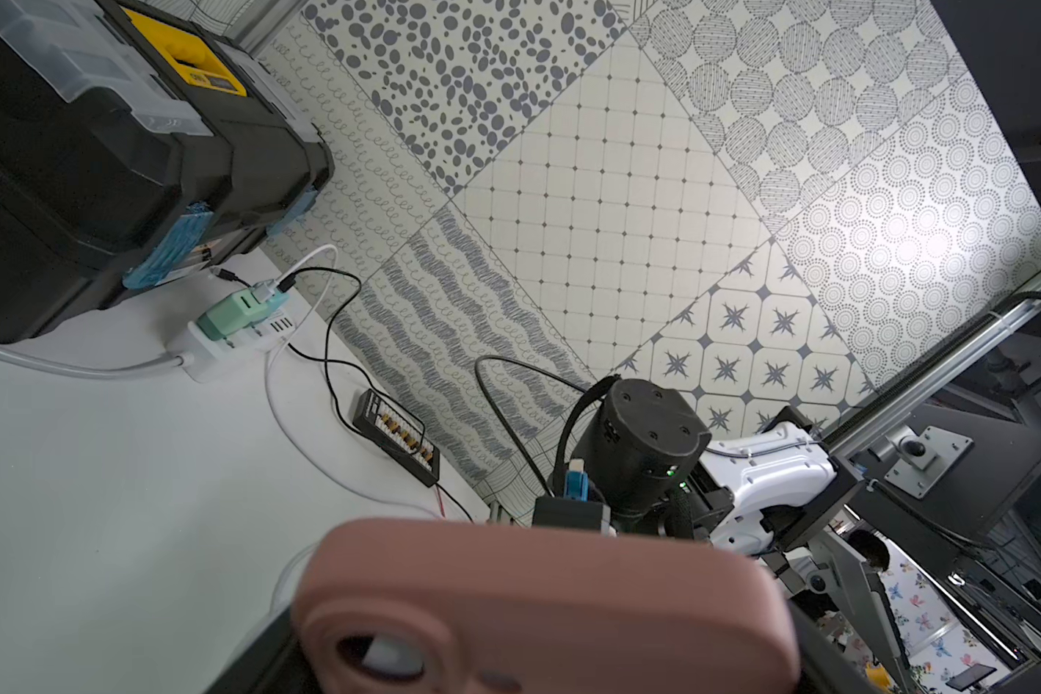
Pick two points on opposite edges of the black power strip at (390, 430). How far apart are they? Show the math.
True span ≈ 13.9 cm
Edges: (359, 404), (438, 470)
Span in the image = √((438 − 359)² + (470 − 404)²) = 103 px
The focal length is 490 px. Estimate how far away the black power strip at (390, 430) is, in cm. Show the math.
Depth = focal length × true span / span in the image = 490 × 13.9 / 103 = 66.1 cm
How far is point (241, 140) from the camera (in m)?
0.423
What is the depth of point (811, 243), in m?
0.737
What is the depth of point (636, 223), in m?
0.732
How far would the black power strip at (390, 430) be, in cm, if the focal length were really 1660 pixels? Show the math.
Depth = focal length × true span / span in the image = 1660 × 13.9 / 103 = 224.0 cm
